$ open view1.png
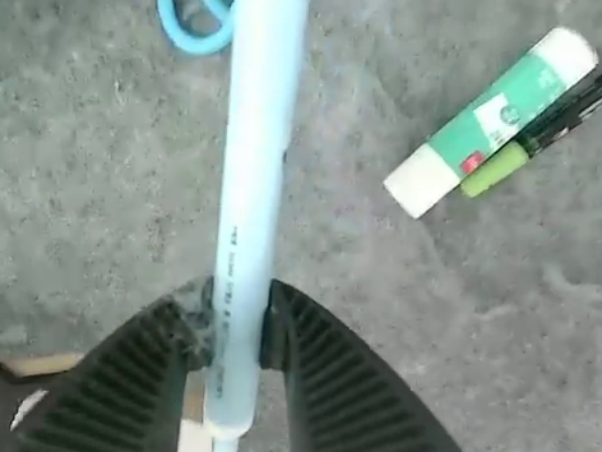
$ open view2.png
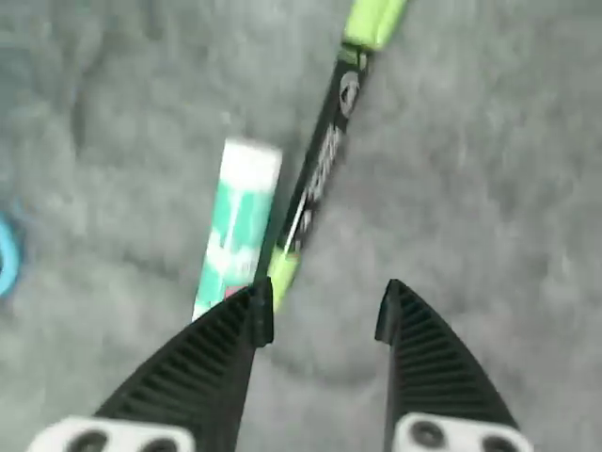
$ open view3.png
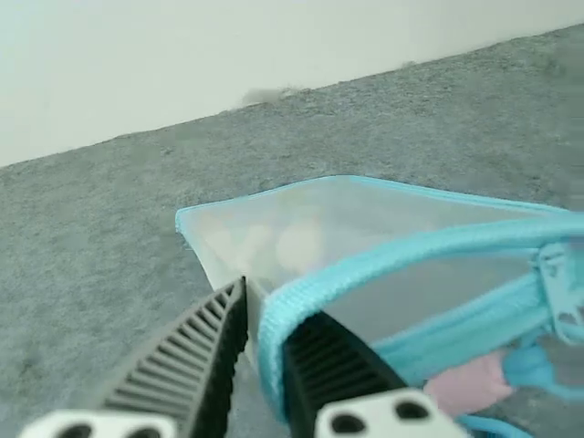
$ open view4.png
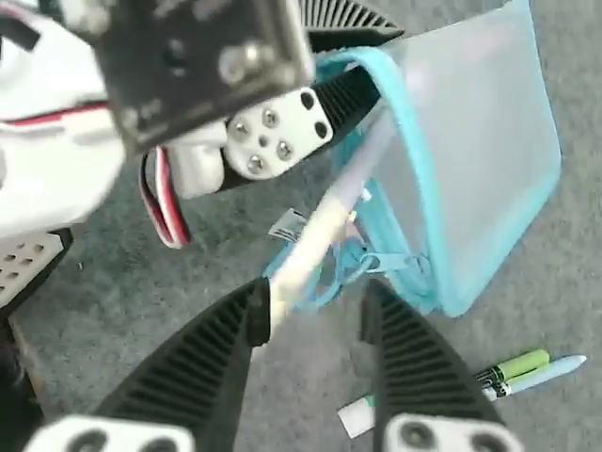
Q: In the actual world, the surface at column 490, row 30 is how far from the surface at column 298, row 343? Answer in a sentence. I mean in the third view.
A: The estimated distance from the surface at column 298, row 343 to the surface at column 490, row 30 is 18.5 in.
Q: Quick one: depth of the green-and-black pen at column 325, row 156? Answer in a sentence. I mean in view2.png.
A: Looking through the camera, the green-and-black pen at column 325, row 156 is about 6.1 in away.
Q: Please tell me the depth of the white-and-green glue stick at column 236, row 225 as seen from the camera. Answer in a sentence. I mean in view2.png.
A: From where the picture was taken, the white-and-green glue stick at column 236, row 225 is about 5.8 in away.
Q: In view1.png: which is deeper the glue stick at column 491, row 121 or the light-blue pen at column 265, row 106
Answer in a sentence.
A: Checking the glue stick at column 491, row 121 against the light-blue pen at column 265, row 106, the farther from the camera turns out to be the glue stick.
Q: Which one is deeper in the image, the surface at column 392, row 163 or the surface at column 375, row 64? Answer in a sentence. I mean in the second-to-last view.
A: For the surface at column 375, row 64 versus the surface at column 392, row 163, the deeper object is the surface at column 375, row 64.
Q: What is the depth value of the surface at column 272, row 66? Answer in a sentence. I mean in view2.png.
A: The camera is separated from the surface at column 272, row 66 by 5.9 in.
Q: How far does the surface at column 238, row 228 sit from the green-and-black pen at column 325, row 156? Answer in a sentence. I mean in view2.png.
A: In the real scene, the green-and-black pen at column 325, row 156 and the surface at column 238, row 228 are separated by 1.6 in, point to point.
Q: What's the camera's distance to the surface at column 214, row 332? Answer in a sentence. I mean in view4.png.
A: The distance between the camera and the surface at column 214, row 332 comes out to 4.1 in.
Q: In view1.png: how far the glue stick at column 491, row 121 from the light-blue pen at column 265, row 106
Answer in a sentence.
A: A straight line from the glue stick at column 491, row 121 to the light-blue pen at column 265, row 106 would be 5.3 in long.
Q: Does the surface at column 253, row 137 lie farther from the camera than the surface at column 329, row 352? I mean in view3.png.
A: yes
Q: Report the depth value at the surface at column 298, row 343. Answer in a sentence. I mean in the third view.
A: Along the camera's viewing axis, the surface at column 298, row 343 is 3.9 in out.
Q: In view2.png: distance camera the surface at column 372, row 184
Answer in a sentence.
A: From where the picture was taken, the surface at column 372, row 184 is about 6.4 in away.
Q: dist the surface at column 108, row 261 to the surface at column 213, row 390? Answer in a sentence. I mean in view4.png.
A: The straight-line distance between the surface at column 108, row 261 and the surface at column 213, row 390 is 8.2 in.
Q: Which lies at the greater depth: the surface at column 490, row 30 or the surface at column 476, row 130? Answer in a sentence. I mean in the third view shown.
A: Of the surface at column 490, row 30 and the surface at column 476, row 130, the one sitting further away is the surface at column 490, row 30.
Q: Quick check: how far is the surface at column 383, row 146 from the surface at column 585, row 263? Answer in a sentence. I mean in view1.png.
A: As the crow flies, the surface at column 383, row 146 to the surface at column 585, row 263 is 4.1 in.
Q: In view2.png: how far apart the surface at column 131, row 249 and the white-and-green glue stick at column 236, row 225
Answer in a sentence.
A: From the surface at column 131, row 249 to the white-and-green glue stick at column 236, row 225 it is 1.9 in.
